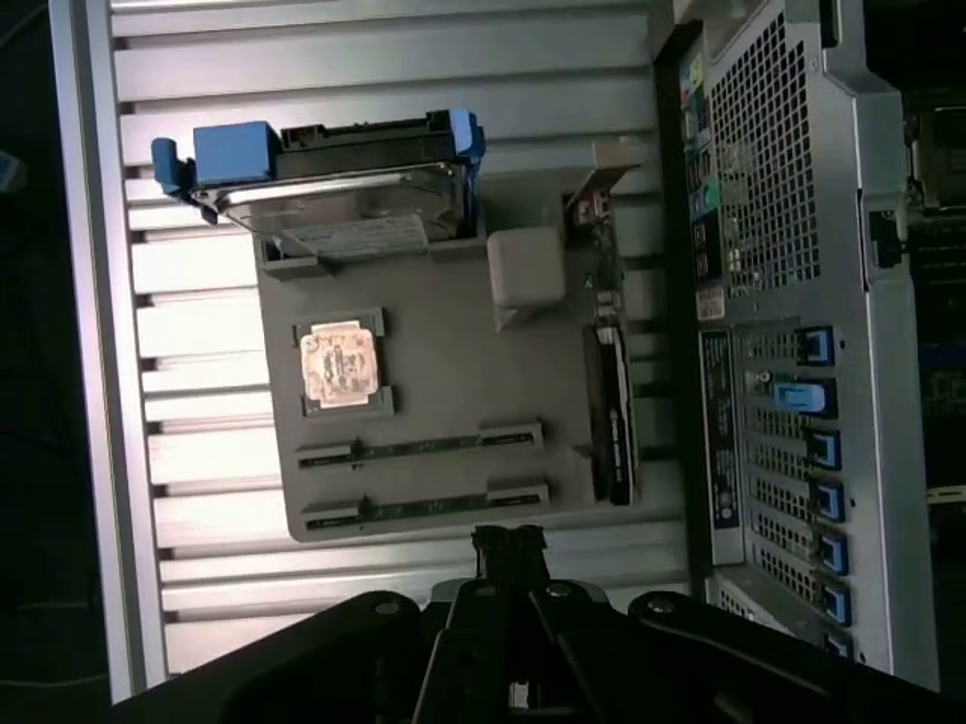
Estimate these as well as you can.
What width must the gripper clear to close on the square silver processor chip at <340, 368>? (in centimetres) Roughly is fine.
Answer:
4 centimetres
From where this photo was taken, how far away is the square silver processor chip at <340, 368>? (in centimetres) Roughly is fine.
Answer:
35 centimetres
